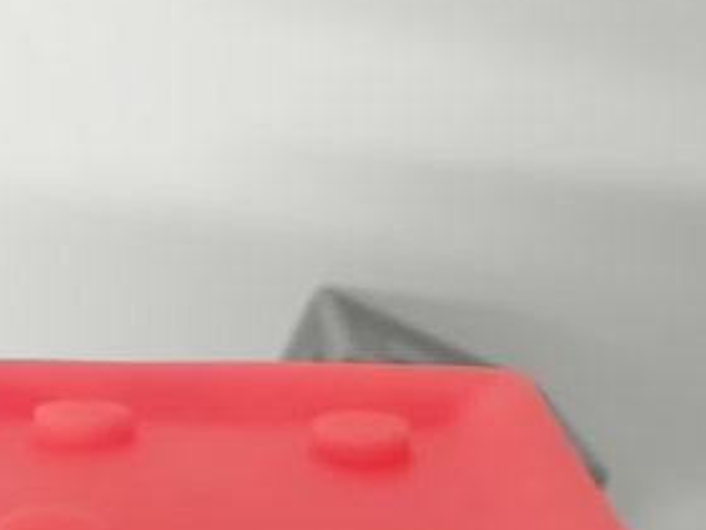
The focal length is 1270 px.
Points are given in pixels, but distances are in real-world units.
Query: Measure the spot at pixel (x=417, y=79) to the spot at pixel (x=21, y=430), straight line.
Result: About 7.3 inches.
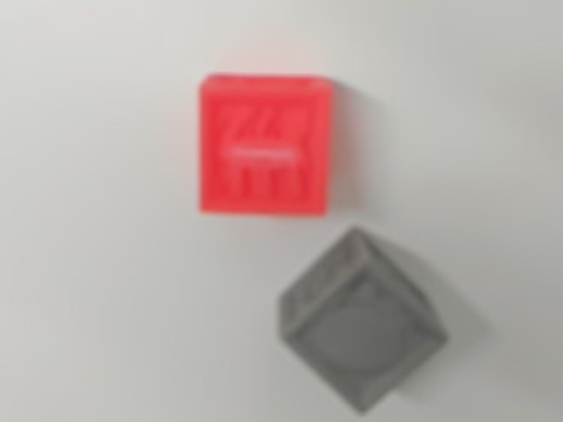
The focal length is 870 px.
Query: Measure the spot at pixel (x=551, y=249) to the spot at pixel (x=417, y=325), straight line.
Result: About 3.6 inches.
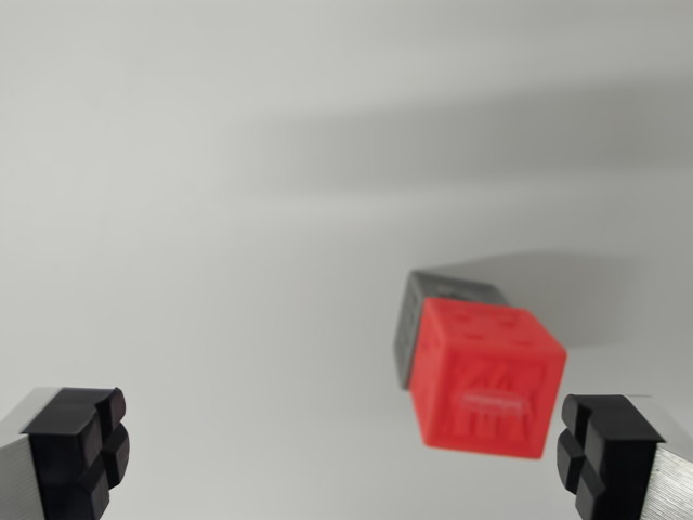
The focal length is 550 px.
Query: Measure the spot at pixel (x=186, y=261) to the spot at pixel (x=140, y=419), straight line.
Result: About 4.6 inches.
